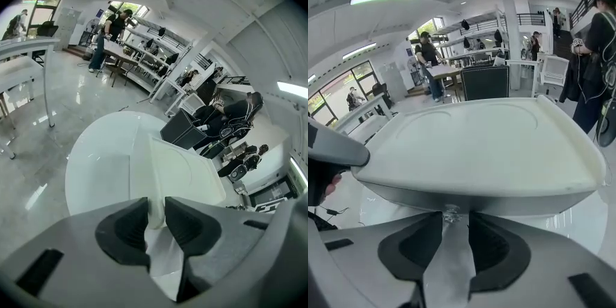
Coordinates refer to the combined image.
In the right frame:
**Let me know the depth of the lid seen at x=481, y=147. I need it in centimetres.**
8.4

**In this image, is point x=406, y=88 over 1000 cm away from the camera?**
no

**What's the camera depth reading for point x=504, y=136? I need it in centimetres.**
8.8

**What depth does the camera see point x=483, y=129 at? I need it in centimetres.**
9.9

**Let me know the depth of point x=497, y=81. I need it in centimetres.**
16.2

**what depth is point x=398, y=99 at
I need it in centimetres.**
417.9

